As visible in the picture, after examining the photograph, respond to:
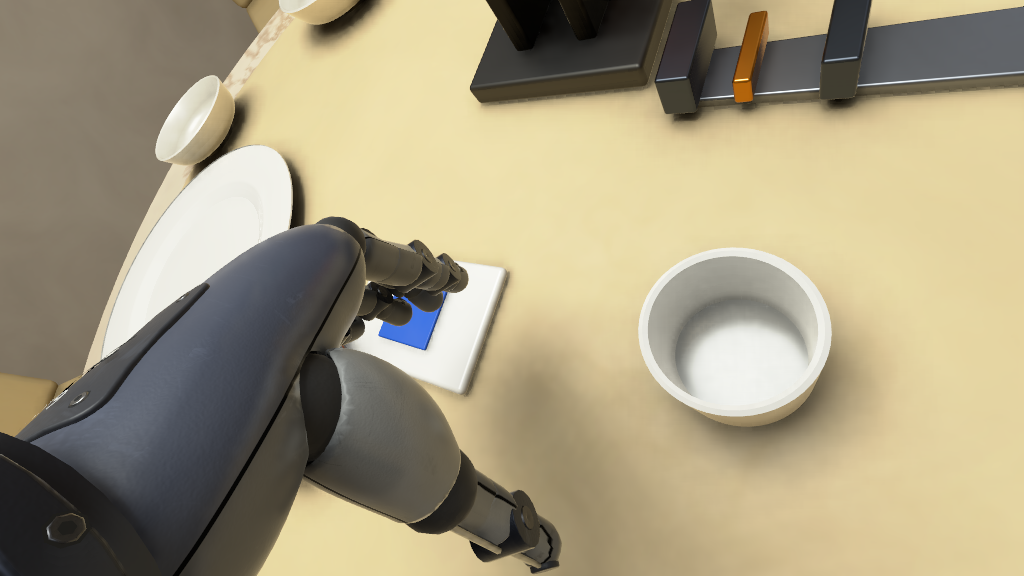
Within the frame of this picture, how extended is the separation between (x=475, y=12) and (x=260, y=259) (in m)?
0.442

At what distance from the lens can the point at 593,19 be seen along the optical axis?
32.2 centimetres

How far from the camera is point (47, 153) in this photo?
79.99 inches

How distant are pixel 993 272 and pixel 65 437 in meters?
0.296

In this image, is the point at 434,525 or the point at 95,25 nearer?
the point at 434,525

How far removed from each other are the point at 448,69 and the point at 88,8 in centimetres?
267.2

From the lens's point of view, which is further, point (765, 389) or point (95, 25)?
point (95, 25)

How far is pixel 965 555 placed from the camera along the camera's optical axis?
16.8cm

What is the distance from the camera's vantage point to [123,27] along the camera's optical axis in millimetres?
2177

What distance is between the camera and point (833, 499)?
19.2cm

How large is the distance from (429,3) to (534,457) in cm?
49.0

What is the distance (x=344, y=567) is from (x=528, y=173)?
29.6 centimetres

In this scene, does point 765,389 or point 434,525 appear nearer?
point 434,525

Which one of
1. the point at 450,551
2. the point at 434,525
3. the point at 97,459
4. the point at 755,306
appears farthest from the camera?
the point at 450,551

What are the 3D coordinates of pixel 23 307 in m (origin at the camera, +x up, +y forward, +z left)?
(-0.086, 2.040, 2.164)

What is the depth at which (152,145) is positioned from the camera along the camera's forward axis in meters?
2.331

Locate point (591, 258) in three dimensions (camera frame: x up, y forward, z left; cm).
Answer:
(1.9, 29.1, -5.0)

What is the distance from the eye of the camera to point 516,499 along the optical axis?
14.2 cm

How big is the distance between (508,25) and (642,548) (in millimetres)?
350

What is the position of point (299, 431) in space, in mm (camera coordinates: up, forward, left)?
(-26, 83, 38)

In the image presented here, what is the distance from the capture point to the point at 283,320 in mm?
92

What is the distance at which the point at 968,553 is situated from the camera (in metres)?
0.168

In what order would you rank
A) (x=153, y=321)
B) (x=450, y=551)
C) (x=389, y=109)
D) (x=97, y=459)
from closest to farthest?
(x=97, y=459)
(x=153, y=321)
(x=450, y=551)
(x=389, y=109)
